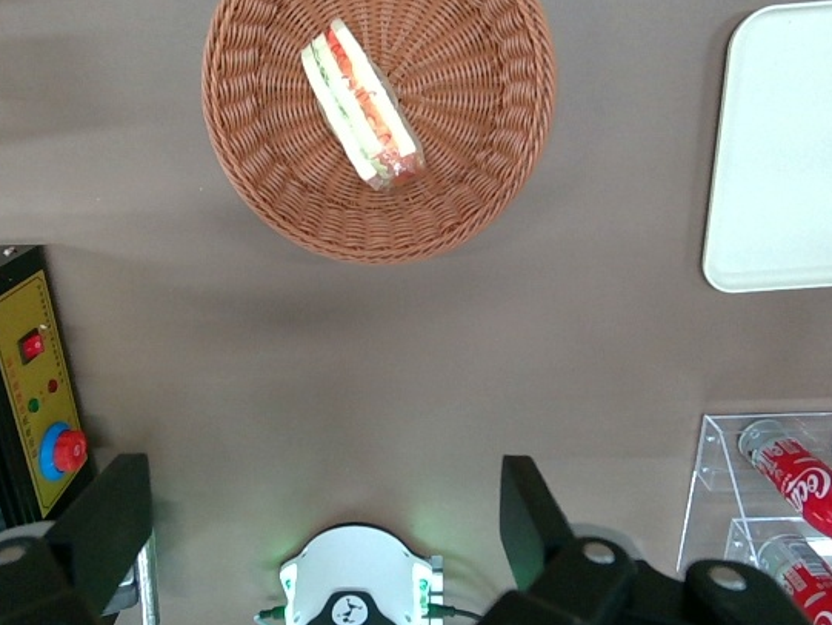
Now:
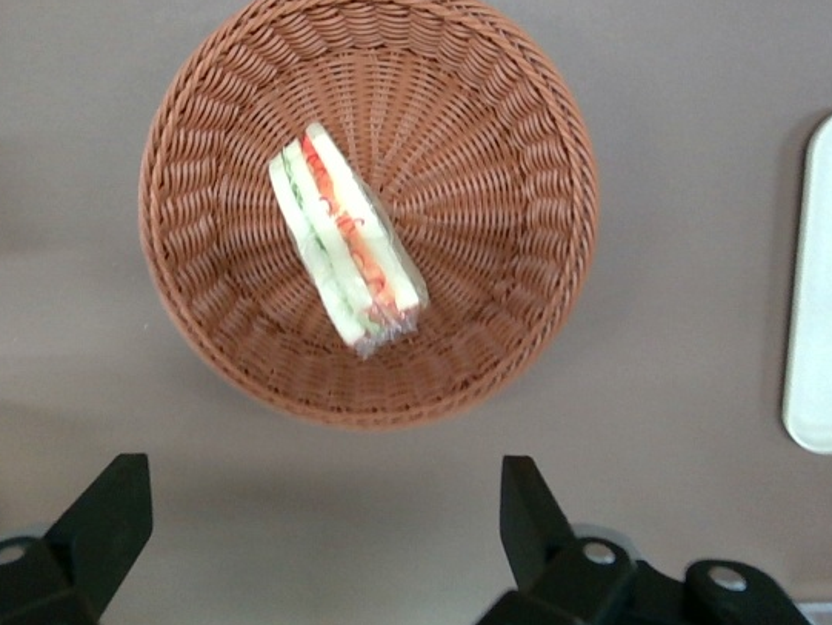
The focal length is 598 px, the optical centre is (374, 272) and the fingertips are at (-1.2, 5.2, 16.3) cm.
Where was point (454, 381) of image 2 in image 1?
[443, 227]
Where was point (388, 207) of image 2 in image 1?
[394, 88]
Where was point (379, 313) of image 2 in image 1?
[387, 158]
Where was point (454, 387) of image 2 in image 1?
[443, 231]
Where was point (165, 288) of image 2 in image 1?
[221, 150]
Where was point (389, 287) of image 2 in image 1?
[395, 139]
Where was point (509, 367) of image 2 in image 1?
[485, 215]
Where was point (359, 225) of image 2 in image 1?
[372, 96]
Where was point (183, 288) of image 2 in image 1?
[235, 151]
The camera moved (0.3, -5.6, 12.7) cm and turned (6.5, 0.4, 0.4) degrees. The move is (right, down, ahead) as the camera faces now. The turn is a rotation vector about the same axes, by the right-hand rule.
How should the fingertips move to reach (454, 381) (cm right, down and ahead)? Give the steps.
Same point in image 1: (443, 227)
Lens distortion: small
With the camera's turn undone = (443, 227) rotated by (-6.5, -0.4, -0.4) degrees = (439, 294)
Parallax in y = 294 − 381 = -87 px
Pixels from centre = 294 − 272 = 22 px
Depth = (focal length × move down − pixels from centre × move ahead) / parallax = (598 × (-5.6) − 22 × 12.7) / (-87) = (-3348.8 − 279.4) / (-87) = -3628.2 / (-87) = 41.7 cm
Right of the camera = (x − centre x) × depth / focal length = (454 − 374) × 41.7 / 598 = 5.6 cm
Down from the camera = (y − centre y) × depth / focal length = (381 − 272) × 41.7 / 598 = 7.6 cm
From the fingertips = (right, down, depth) − fingertips = (5.6, 7.6, 41.7) − (-1.2, 5.2, 16.3) = (6.8, 2.4, 25.4) cm
Would closing now pinch that exact spot? no
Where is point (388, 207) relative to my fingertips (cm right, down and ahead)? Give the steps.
Same point in image 1: (394, 88)
Lens distortion: small
With the camera's turn undone = (394, 88) rotated by (-6.5, -0.4, -0.4) degrees = (388, 160)
Parallax in y = 160 − 207 = -47 px
Pixels from centre = 160 − 272 = -112 px
Depth = (focal length × move down − pixels from centre × move ahead) / parallax = (598 × (-5.6) − (-112) × 12.7) / (-47) = (-3348.8 − (-1422.4)) / (-47) = -1926.4 / (-47) = 41.0 cm
Right of the camera = (x − centre x) × depth / focal length = (388 − 374) × 41.0 / 598 = 1.0 cm
Down from the camera = (y − centre y) × depth / focal length = (207 − 272) × 41.0 / 598 = -4.5 cm
From the fingertips = (right, down, depth) − fingertips = (1.0, -4.5, 41.0) − (-1.2, 5.2, 16.3) = (2.2, -9.7, 24.7) cm
Would closing now pinch that exact spot? no
